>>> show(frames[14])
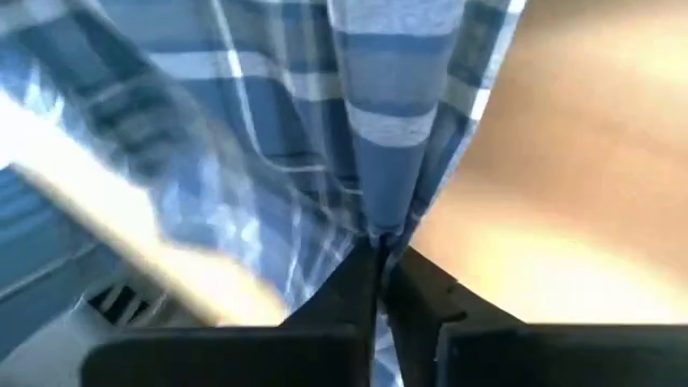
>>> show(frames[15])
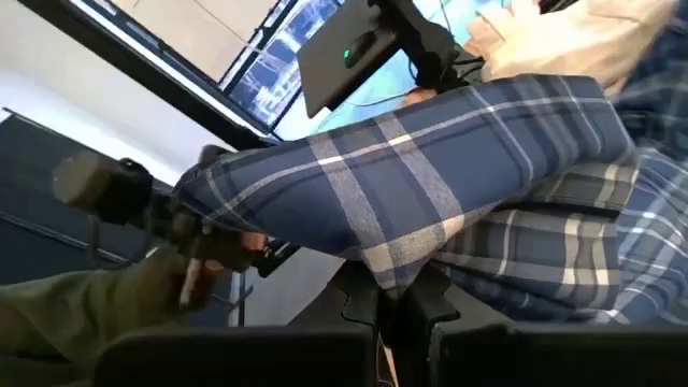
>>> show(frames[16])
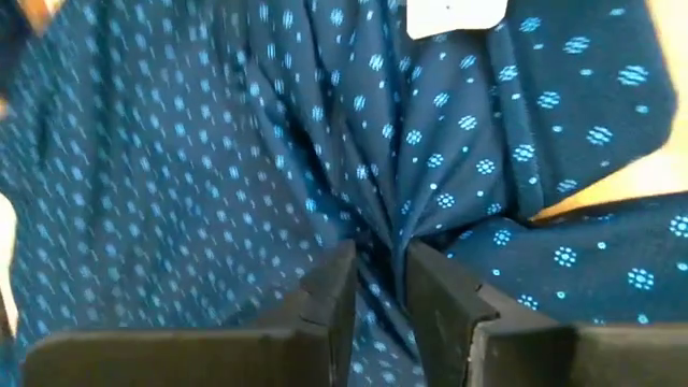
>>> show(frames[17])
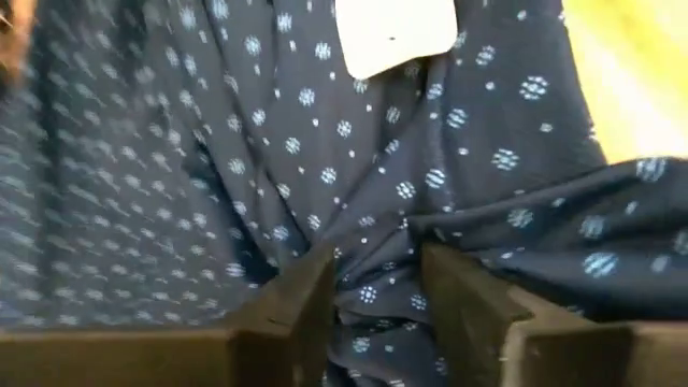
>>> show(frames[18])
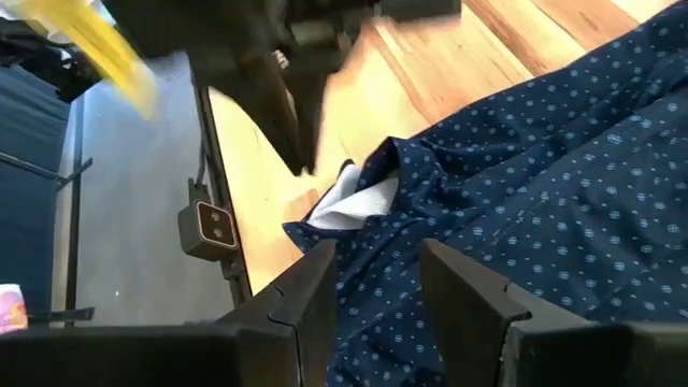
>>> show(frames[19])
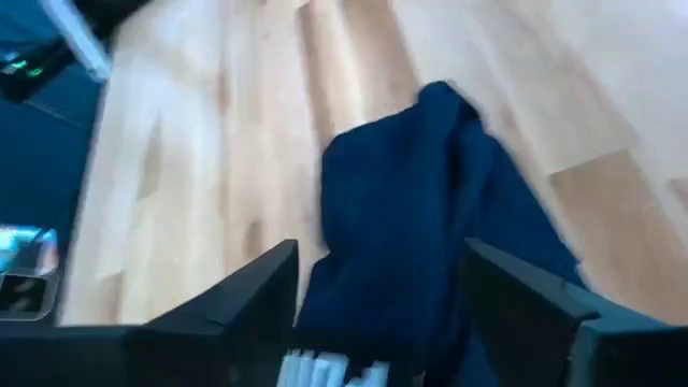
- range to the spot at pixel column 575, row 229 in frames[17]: 4 in
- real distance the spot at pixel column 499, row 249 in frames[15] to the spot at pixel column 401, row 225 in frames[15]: 2 in
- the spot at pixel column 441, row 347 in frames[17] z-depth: 3 in
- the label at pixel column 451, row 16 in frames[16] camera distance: 5 in
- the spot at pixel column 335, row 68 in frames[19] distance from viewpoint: 11 in
